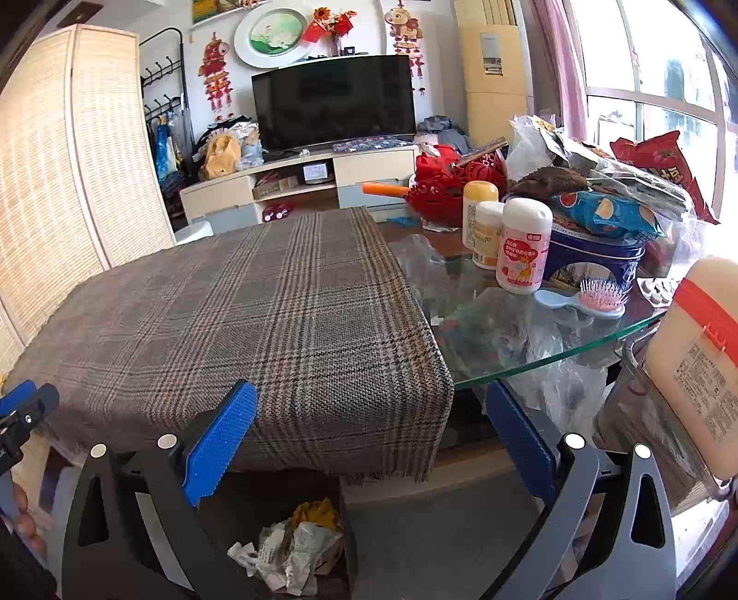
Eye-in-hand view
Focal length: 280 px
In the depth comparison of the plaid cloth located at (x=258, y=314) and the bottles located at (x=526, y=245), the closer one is the bottles.
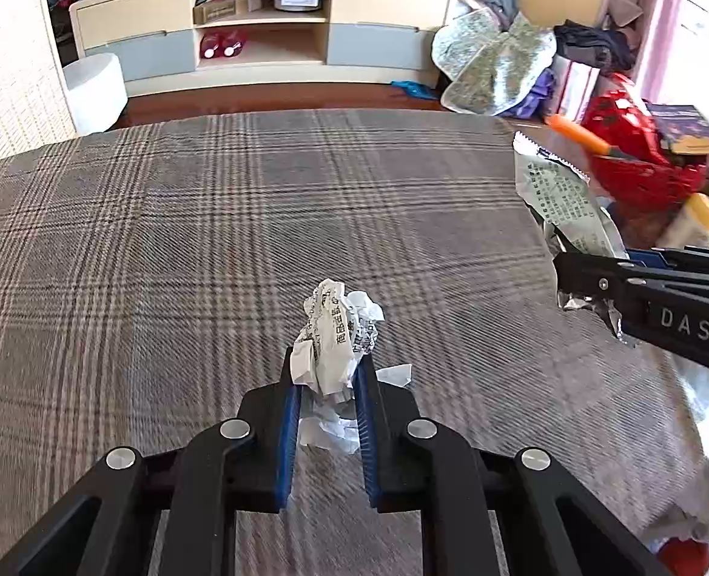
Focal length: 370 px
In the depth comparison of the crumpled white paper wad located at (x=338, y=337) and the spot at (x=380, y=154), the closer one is the crumpled white paper wad located at (x=338, y=337).
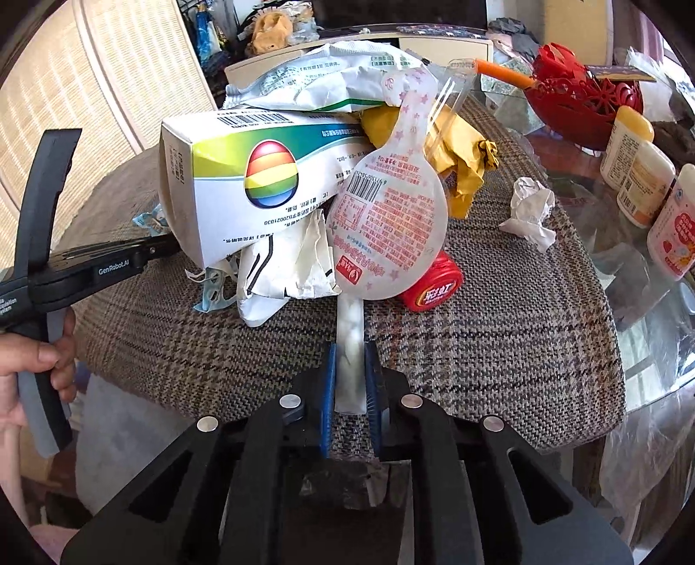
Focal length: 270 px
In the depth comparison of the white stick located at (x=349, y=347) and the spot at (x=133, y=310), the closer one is the white stick located at (x=349, y=347).
